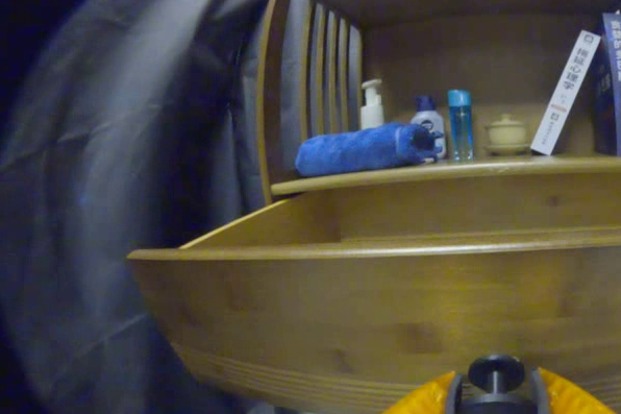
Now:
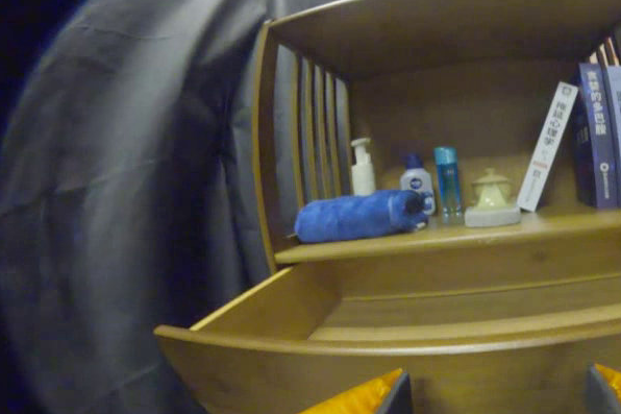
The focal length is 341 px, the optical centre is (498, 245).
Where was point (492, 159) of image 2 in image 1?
[508, 106]
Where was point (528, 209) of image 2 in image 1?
[544, 152]
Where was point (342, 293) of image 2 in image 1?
[340, 232]
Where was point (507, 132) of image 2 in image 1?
[525, 82]
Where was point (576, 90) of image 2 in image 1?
[599, 38]
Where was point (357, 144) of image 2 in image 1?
[368, 86]
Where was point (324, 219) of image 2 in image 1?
[326, 150]
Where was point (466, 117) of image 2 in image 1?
[483, 65]
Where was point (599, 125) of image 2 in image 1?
out of view
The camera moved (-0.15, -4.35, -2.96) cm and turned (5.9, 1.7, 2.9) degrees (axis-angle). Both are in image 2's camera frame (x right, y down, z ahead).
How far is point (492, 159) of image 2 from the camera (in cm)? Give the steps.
Same point in image 1: (508, 106)
Lens distortion: too large to triangulate
Depth by eye ≈ 69.0 cm
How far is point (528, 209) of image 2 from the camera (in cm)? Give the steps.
Same point in image 1: (544, 152)
Lens distortion: too large to triangulate
Depth by eye ≈ 55.2 cm
